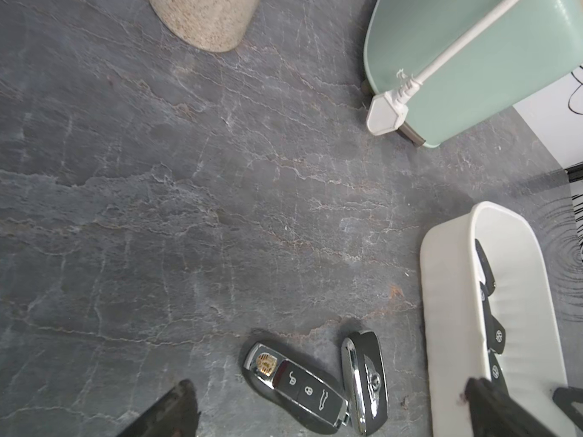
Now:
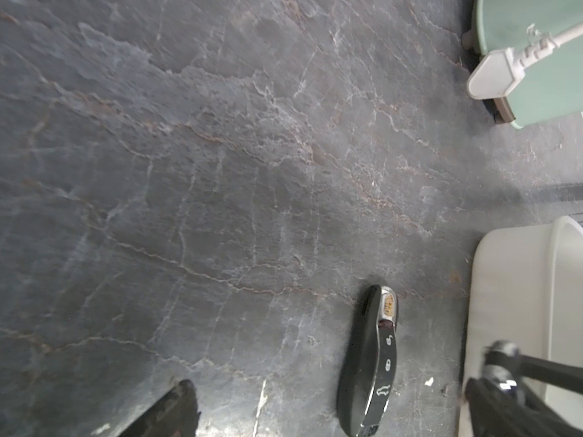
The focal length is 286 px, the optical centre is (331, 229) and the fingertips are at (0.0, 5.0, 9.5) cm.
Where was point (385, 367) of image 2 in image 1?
[306, 393]
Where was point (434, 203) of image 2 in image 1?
[357, 231]
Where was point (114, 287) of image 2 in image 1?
[37, 364]
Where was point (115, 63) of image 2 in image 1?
[27, 191]
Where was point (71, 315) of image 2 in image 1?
[0, 394]
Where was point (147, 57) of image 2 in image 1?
[54, 180]
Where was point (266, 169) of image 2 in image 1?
[172, 240]
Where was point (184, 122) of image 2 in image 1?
[91, 221]
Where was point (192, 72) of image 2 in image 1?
[95, 181]
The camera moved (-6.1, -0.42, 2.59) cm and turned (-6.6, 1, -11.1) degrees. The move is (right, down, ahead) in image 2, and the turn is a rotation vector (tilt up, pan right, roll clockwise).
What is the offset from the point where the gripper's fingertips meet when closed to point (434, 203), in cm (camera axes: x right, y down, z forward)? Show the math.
Same point in image 1: (357, 231)
Lens distortion: small
Corrected for the turn = (357, 231) rotated by (6.6, -1, 11.1) degrees = (354, 203)
Parallax in x = 354 - 434 = -80 px
Pixels from centre = 354 - 331 = 23 px
Depth = (focal length * move right - pixels from centre * move ahead) / parallax = (286 * (-6.1) - 23 * 2.59) / (-80) = (-1744.6 - 59.57) / (-80) = -1804.17 / (-80) = 22.6 cm
Right of the camera = (x - centre x) * depth / focal length = (434 - 331) * 22.6 / 286 = 8.1 cm
Down from the camera = (y - centre y) * depth / focal length = (203 - 229) * 22.6 / 286 = -2.1 cm
Offset = (right, down, depth) - fingertips = (8.1, -2.1, 22.6) - (0.0, 5.0, 9.5) = (8.1, -7.1, 13.1) cm
Between the fingers? no
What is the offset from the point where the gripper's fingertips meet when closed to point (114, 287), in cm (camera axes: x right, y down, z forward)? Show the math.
Same point in image 1: (37, 364)
Lens distortion: small
Corrected for the turn = (37, 364) rotated by (6.6, -1, 11.1) degrees = (20, 271)
Parallax in x = 20 - 114 = -94 px
Pixels from centre = 20 - 331 = -311 px
Depth = (focal length * move right - pixels from centre * move ahead) / parallax = (286 * (-6.1) - (-311) * 2.59) / (-94) = (-1744.6 - (-805.49)) / (-94) = -939.11 / (-94) = 10.0 cm
Right of the camera = (x - centre x) * depth / focal length = (114 - 331) * 10.0 / 286 = -7.6 cm
Down from the camera = (y - centre y) * depth / focal length = (287 - 229) * 10.0 / 286 = 2.0 cm
Offset = (right, down, depth) - fingertips = (-7.6, 2.0, 10.0) - (0.0, 5.0, 9.5) = (-7.6, -3.0, 0.5) cm
Between the fingers? no
